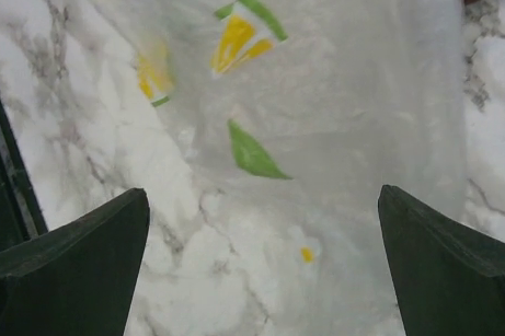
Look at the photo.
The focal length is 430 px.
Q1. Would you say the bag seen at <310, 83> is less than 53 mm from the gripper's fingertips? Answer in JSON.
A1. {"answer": false}

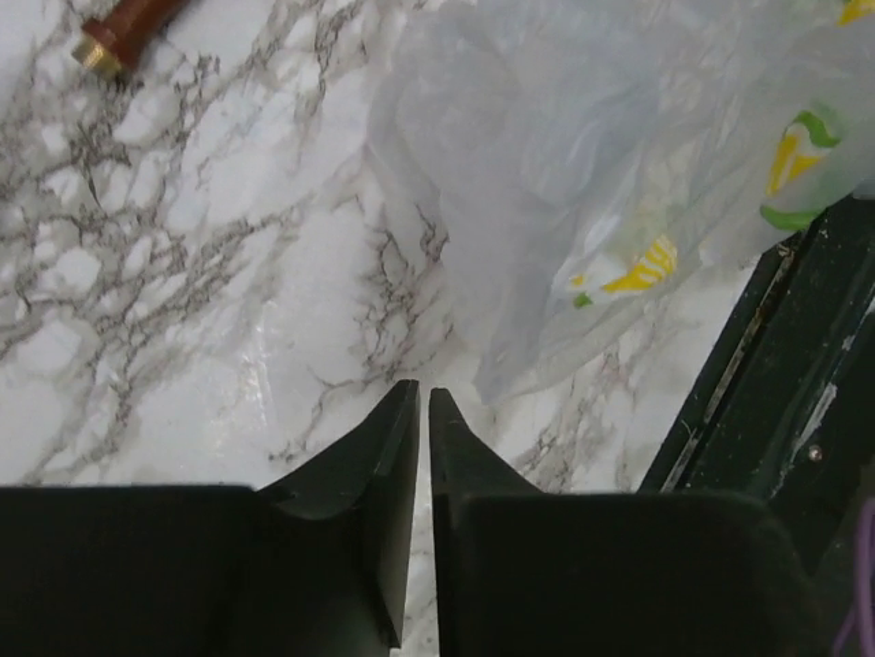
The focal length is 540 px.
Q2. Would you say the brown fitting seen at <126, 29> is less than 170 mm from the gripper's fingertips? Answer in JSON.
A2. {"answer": false}

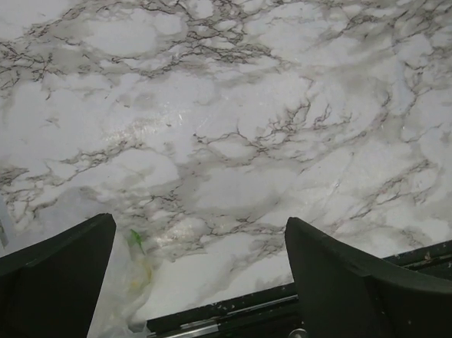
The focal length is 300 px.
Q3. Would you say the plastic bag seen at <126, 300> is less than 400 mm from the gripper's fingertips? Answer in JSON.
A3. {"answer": true}

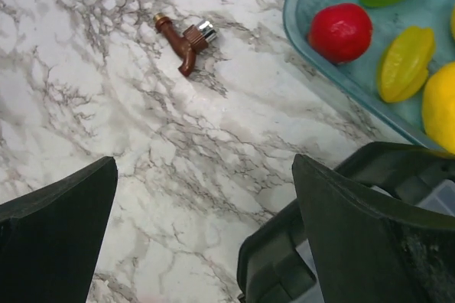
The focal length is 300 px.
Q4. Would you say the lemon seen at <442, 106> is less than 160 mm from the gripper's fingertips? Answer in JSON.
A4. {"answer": false}

